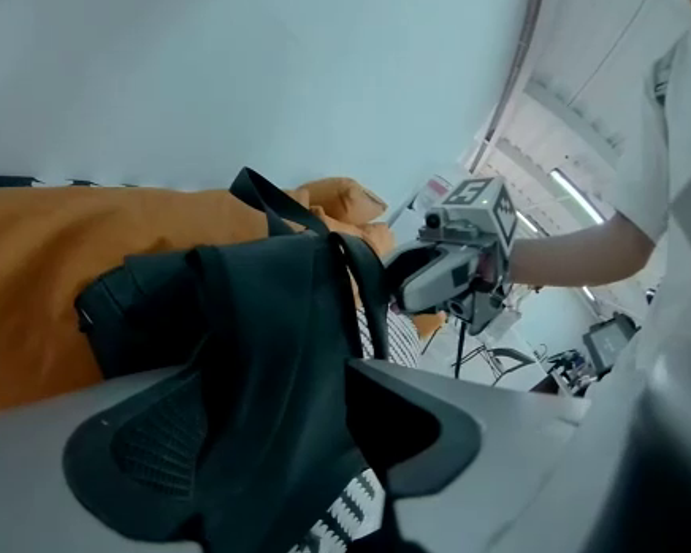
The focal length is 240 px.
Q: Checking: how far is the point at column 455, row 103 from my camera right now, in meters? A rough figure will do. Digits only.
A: 1.15
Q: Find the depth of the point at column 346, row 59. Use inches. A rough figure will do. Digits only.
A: 15
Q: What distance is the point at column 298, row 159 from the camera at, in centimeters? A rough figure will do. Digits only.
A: 50
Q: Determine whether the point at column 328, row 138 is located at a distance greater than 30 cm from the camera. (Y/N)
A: Y
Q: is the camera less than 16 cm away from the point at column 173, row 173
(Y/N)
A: N
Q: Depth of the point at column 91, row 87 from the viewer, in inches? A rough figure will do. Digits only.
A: 4
